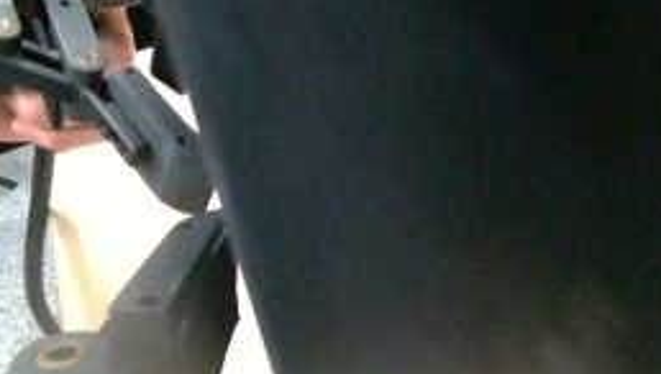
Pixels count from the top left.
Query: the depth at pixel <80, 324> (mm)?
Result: approx. 265 millimeters
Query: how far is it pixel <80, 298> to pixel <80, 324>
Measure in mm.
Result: approx. 17 millimeters
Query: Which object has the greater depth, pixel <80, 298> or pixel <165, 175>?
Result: pixel <80, 298>
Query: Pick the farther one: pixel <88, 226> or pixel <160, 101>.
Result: pixel <88, 226>
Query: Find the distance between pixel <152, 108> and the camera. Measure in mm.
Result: approx. 153 millimeters
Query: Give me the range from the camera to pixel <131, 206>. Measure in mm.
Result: approx. 327 millimeters
